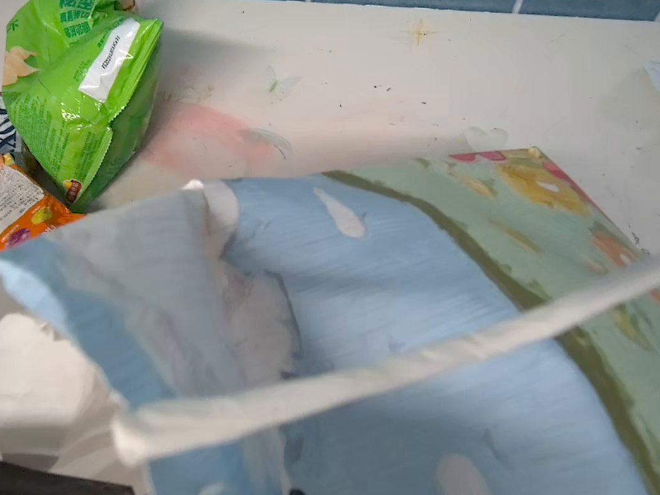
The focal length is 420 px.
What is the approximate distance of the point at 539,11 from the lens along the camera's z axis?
1.528 feet

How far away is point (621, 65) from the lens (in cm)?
42.2

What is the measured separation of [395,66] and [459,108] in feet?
0.242

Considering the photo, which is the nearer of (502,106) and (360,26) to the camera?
(502,106)

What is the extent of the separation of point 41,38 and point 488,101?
0.397 metres

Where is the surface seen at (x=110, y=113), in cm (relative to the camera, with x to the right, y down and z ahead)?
(-17.4, -9.8, 31.8)

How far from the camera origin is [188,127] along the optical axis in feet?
1.306

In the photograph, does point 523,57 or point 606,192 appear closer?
point 606,192

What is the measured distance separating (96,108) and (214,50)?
6.80 inches

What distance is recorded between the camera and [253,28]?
18.06 inches

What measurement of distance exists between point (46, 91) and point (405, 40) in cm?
32.9

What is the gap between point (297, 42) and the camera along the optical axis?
446 millimetres

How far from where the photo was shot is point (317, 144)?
38.5cm

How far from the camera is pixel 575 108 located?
1.310ft

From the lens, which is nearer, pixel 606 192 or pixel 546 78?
pixel 606 192

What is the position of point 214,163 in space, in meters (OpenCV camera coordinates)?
(-0.106, -0.070, 0.378)

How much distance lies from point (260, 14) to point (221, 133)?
0.519ft

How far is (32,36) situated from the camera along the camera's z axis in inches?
13.70

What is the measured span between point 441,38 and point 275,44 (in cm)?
16.3

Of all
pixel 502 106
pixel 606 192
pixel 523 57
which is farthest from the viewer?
pixel 523 57

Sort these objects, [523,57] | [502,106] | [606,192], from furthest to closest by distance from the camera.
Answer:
[523,57] > [502,106] > [606,192]

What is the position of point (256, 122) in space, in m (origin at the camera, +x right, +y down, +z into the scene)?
(-0.071, -0.109, 0.399)

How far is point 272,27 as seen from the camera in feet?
1.507
